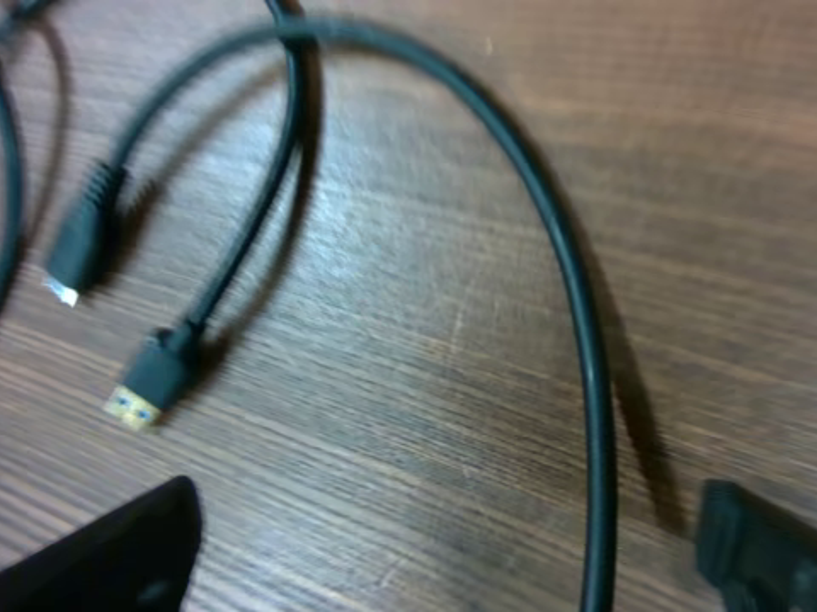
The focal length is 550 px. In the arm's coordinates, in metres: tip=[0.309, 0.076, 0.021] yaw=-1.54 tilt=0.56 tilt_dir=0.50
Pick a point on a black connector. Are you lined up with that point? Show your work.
Black connector: pixel (82, 252)
Going straight down, the gripper lands at: (496, 466)
Gap right in the picture ≈ -0.122 m
Gap up in the picture ≈ 0.054 m
Picture right, in the arm's axes = (cos(yaw), sin(yaw)) = (cos(-1.54), sin(-1.54)) = (0.031, -1.000)
Picture up, in the arm's axes = (-sin(yaw), cos(yaw)) = (1.000, 0.031)
Move = gap right * picture right + gap up * picture up = -0.122 * (0.031, -1.000) + 0.054 * (1.000, 0.031) = (0.050, 0.124) m
Goal = tip + move = (0.309, 0.076) + (0.050, 0.124) = (0.359, 0.200) m
Distance to move = sqrt(0.050^2 + 0.124^2) = 0.134 m
Lined up (within 0.02 m)? 0.134 >= 0.02, so no
